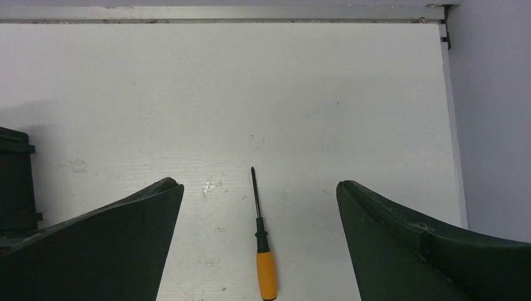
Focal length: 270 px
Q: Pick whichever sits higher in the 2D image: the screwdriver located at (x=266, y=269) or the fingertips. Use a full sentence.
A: In the 2D image, the fingertips appear higher than the screwdriver located at (x=266, y=269).
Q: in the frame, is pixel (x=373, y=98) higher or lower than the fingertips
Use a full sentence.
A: Pixel (x=373, y=98) is higher in the frame.
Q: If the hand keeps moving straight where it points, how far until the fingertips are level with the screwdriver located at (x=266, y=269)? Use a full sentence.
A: Only counting the approach direction, the screwdriver located at (x=266, y=269) is forward of the fingertip plane by 1.7 centimeters.
